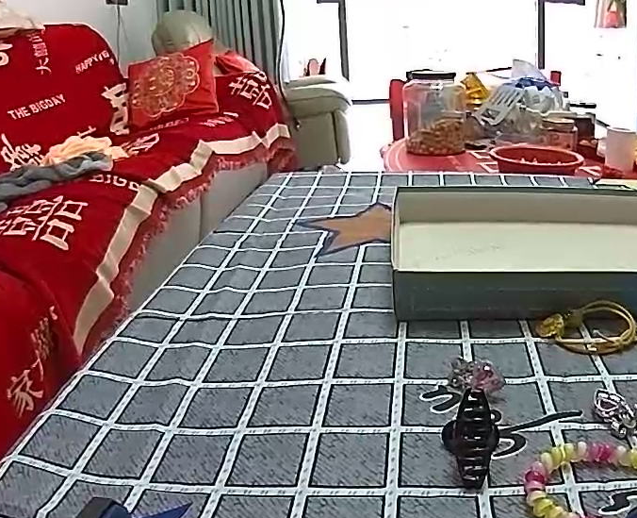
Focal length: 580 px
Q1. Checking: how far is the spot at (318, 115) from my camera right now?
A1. about 2.75m

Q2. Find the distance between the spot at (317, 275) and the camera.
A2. about 0.46m

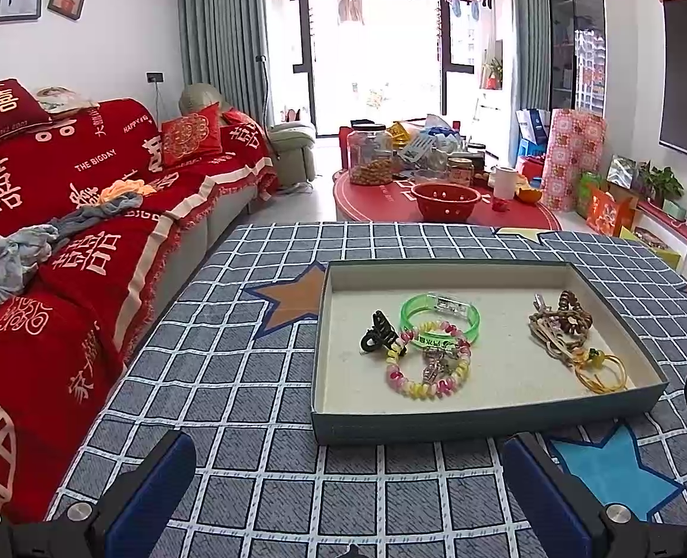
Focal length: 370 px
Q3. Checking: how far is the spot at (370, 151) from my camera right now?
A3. about 1.42m

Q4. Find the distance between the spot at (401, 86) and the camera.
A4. about 4.21m

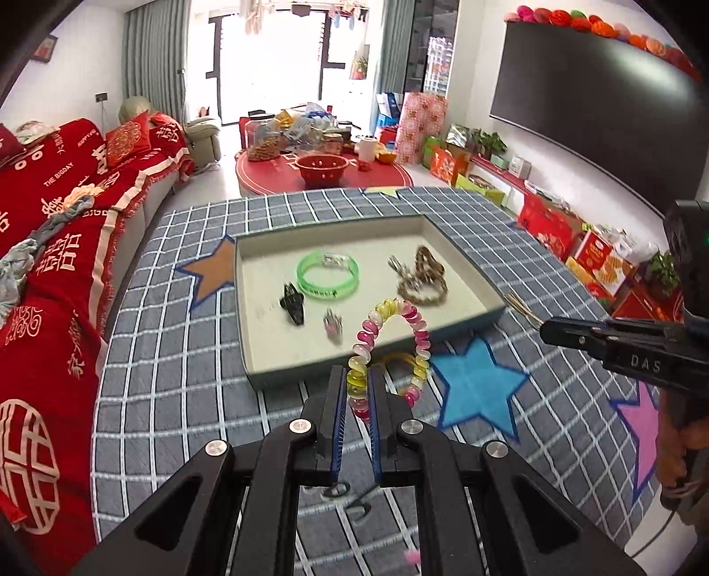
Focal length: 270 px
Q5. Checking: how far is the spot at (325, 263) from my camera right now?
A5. about 0.35m

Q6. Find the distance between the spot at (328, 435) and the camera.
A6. about 0.07m

